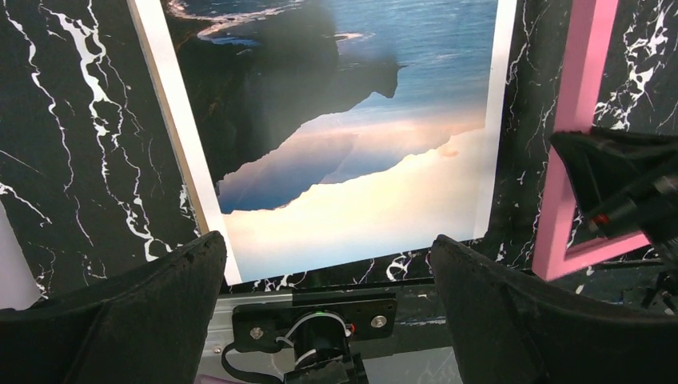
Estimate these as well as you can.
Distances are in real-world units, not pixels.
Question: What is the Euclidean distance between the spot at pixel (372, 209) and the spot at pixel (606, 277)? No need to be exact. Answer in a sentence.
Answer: The real-world distance between the spot at pixel (372, 209) and the spot at pixel (606, 277) is approximately 0.38 m.

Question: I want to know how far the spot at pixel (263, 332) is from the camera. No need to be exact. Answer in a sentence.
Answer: In this image, the depth of the spot at pixel (263, 332) is roughly 0.42 m.

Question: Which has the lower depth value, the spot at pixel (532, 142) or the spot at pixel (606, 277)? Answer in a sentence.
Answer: In the comparison between the spot at pixel (532, 142) and the spot at pixel (606, 277), the closer to the camera is the spot at pixel (532, 142).

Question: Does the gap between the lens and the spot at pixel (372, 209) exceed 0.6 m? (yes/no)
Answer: No

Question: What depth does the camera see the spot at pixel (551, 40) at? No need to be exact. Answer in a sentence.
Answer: From the viewpoint of this photo, the spot at pixel (551, 40) is 0.31 m away.

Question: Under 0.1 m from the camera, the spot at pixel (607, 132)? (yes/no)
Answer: No

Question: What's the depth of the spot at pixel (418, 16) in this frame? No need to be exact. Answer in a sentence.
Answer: Seen from the camera, the spot at pixel (418, 16) lies at a depth of 0.28 m.

